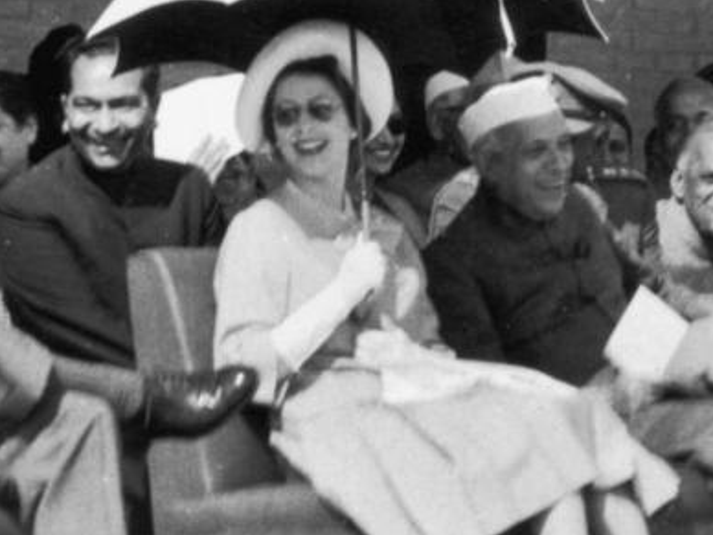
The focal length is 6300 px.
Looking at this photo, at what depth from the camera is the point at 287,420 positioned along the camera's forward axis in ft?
40.2

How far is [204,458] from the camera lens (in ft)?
39.9

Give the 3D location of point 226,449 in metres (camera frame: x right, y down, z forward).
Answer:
(-0.25, 0.35, 12.21)

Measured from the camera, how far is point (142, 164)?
44.7ft

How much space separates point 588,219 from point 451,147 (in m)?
2.38

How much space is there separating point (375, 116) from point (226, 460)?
112 centimetres

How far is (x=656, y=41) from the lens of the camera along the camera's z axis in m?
21.1

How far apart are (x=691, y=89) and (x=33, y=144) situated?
218 cm

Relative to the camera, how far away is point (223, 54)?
13.4 metres

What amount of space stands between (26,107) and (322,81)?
262cm

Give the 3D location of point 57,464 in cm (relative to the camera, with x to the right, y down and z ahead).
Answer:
(-52, 34, 1098)

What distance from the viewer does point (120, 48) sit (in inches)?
523

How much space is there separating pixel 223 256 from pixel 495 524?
88cm

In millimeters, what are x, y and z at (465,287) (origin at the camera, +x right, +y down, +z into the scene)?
(228, 42, 13148)

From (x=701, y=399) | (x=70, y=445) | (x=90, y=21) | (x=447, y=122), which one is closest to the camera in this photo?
(x=70, y=445)

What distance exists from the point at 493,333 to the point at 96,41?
3.41 feet

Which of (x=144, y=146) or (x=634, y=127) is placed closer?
(x=144, y=146)

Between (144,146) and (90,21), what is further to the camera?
(90,21)

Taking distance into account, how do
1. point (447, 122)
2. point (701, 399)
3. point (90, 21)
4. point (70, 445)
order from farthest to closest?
point (90, 21)
point (447, 122)
point (701, 399)
point (70, 445)

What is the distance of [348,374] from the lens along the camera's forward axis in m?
12.5

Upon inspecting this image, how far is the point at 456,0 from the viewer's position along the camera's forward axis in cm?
1401

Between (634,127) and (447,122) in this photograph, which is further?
(634,127)

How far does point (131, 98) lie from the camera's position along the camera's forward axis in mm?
13453
